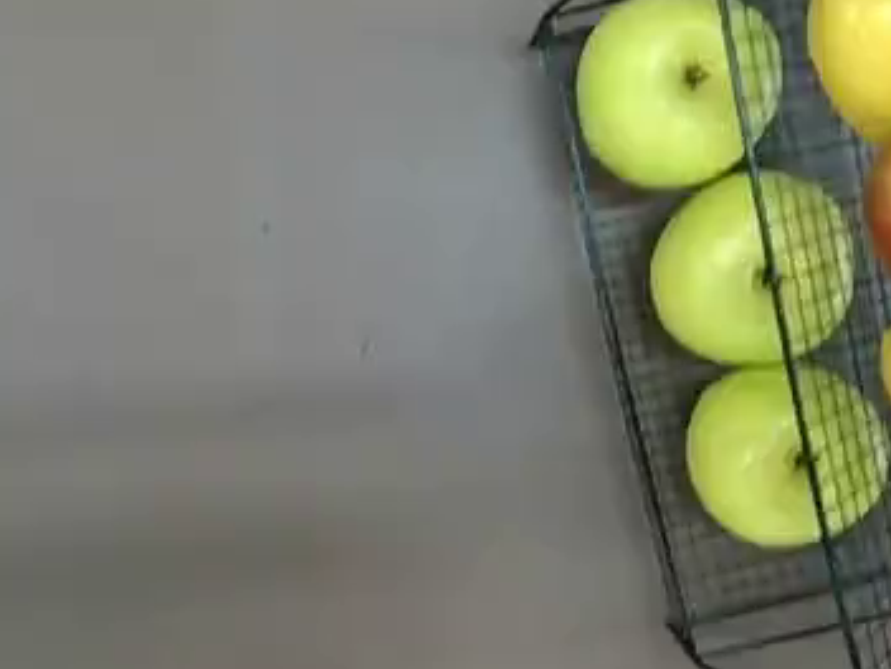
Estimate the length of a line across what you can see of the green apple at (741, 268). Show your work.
Physical size ≈ 10.7 cm
Endpoints: (651, 268), (854, 268)
Apparent size = 854 - 651 = 203 px
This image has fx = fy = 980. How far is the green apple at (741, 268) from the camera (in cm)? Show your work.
Depth = focal length × physical size / apparent size = 980 × 10.7 / 203 = 51.7 cm
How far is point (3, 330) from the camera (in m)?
0.64
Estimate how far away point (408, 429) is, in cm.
64.1
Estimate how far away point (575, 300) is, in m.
0.63
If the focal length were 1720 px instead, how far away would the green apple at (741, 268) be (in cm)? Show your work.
Depth = focal length × physical size / apparent size = 1720 × 10.7 / 203 = 90.7 cm
